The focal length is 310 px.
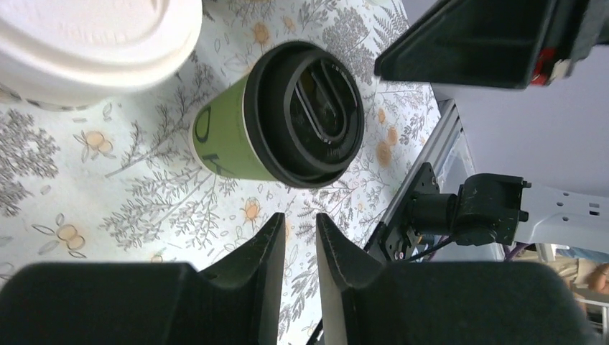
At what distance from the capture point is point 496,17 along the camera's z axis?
16.7 cm

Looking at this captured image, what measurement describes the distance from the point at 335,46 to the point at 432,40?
0.757 feet

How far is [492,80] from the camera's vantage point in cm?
17.7

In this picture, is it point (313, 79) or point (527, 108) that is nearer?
point (313, 79)

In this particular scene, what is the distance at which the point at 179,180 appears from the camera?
24.0cm

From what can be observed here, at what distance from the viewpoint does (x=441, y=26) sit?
0.174 m

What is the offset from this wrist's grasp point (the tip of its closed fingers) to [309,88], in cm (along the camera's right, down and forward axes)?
(0.4, -6.8, 2.5)

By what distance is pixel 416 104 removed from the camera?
540 mm

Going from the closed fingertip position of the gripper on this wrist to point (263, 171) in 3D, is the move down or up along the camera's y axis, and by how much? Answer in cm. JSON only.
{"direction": "up", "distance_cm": 2.1}

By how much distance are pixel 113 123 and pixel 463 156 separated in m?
0.678

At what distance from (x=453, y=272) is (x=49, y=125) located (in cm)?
23.4

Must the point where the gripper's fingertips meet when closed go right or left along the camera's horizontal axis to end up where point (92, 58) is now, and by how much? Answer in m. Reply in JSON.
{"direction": "left", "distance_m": 0.070}

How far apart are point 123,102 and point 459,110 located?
2.192 ft

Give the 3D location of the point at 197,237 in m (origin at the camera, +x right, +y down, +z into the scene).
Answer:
(-0.087, 0.049, 0.247)

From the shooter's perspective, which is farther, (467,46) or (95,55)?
(467,46)

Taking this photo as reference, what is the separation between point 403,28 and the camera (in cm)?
52.4

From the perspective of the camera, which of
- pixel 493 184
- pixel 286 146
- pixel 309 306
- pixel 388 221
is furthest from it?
pixel 388 221

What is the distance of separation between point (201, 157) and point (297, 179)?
95 millimetres

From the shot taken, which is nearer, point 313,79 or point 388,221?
point 313,79

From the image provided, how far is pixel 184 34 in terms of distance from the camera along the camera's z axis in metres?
0.125

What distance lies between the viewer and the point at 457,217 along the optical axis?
1.321ft

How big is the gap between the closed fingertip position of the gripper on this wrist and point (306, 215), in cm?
18.7

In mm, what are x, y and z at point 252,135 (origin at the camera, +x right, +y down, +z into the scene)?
(-29, -22, 165)

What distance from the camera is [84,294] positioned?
3.1cm

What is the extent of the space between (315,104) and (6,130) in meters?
0.176

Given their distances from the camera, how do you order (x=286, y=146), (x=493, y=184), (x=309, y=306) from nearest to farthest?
(x=286, y=146) < (x=309, y=306) < (x=493, y=184)

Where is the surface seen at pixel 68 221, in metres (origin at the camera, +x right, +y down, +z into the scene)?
(-0.148, 0.028, 0.190)
